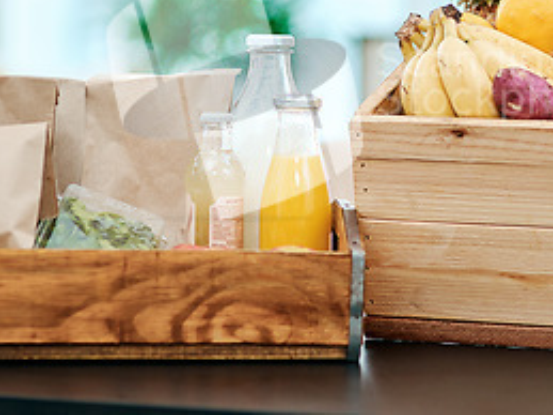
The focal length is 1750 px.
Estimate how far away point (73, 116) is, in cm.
186.6
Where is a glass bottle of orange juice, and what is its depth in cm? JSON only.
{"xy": [295, 180], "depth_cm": 174.2}
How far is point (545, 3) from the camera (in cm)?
187.6
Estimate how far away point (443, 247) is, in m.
1.727
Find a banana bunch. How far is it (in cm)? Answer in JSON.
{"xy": [464, 65], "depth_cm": 178.6}
